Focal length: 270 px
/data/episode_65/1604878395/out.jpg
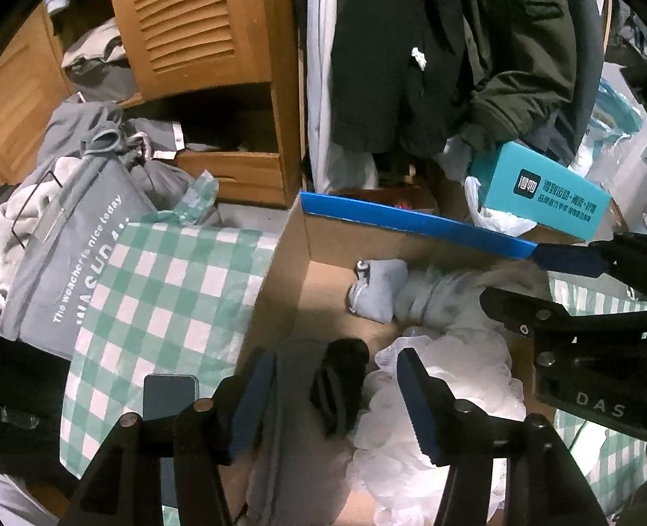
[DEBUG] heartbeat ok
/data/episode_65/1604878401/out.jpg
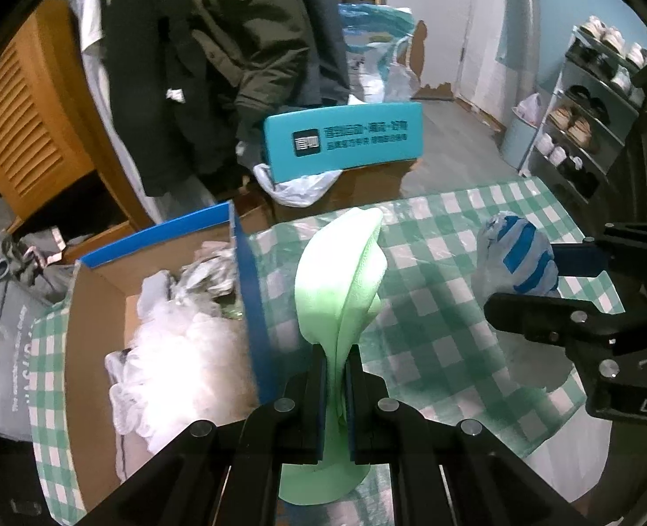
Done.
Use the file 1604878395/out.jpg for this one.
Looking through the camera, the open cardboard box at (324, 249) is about 29 cm away.
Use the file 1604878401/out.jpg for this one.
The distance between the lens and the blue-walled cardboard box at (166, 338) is 19 cm.
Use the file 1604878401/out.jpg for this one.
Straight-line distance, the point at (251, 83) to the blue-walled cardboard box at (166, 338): 45 cm.
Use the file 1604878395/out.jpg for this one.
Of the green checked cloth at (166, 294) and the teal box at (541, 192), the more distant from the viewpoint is the teal box.
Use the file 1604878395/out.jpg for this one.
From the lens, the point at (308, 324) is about 28 cm away.
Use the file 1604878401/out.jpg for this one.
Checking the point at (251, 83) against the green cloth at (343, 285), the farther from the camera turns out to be the point at (251, 83).
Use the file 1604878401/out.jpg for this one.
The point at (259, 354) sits 21 cm from the camera.
